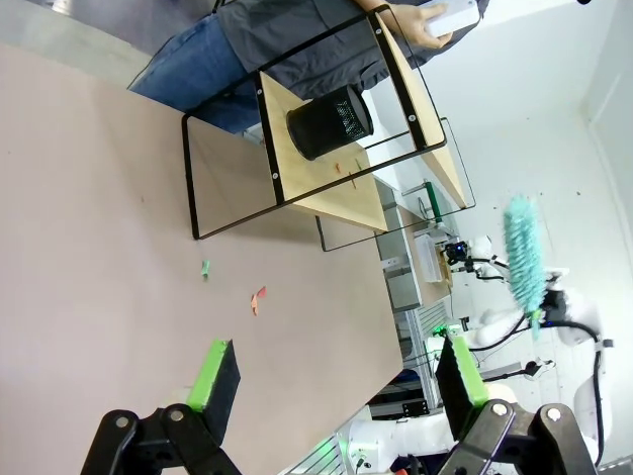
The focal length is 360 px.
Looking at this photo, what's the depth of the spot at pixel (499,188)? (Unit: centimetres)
The spot at pixel (499,188) sits about 409.7cm away.

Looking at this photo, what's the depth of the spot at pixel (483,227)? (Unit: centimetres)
The spot at pixel (483,227) sits about 416.4cm away.

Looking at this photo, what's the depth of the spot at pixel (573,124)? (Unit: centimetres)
The spot at pixel (573,124) sits about 361.9cm away.

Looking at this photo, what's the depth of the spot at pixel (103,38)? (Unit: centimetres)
The spot at pixel (103,38) sits about 154.2cm away.

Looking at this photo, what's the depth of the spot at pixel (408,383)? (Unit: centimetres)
The spot at pixel (408,383) sits about 248.6cm away.

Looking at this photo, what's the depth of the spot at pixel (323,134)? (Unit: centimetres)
The spot at pixel (323,134) sits about 51.5cm away.

